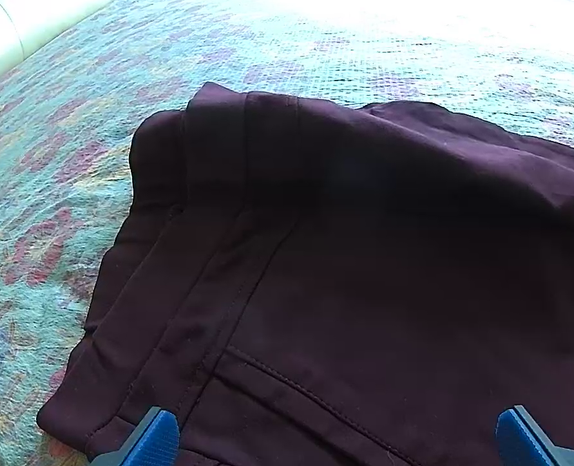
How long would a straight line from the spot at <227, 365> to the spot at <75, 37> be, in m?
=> about 1.107 m
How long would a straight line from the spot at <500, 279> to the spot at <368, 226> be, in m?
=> about 0.085 m
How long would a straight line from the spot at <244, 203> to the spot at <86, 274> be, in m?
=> about 0.122 m
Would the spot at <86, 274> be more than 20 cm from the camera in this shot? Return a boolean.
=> true
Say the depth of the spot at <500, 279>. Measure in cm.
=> about 19.9 cm
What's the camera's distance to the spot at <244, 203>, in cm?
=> about 25.8 cm
